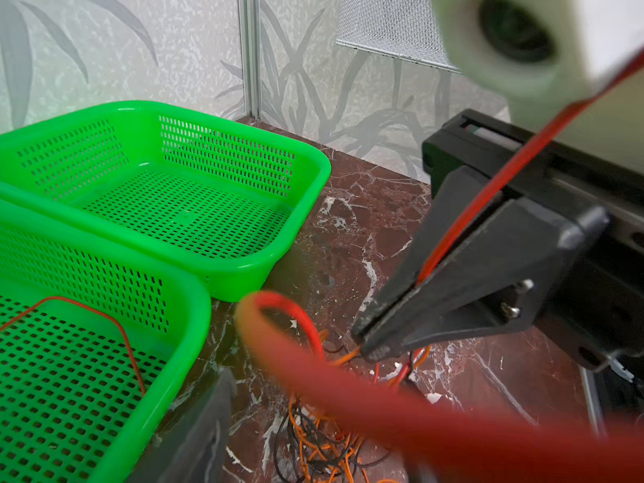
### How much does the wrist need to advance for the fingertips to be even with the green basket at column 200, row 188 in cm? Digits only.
38

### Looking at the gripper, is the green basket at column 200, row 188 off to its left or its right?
left

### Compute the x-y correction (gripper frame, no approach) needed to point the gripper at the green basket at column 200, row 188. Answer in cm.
left by 18, down by 4

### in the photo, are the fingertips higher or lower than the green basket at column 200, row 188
lower

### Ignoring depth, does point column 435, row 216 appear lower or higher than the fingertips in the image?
higher

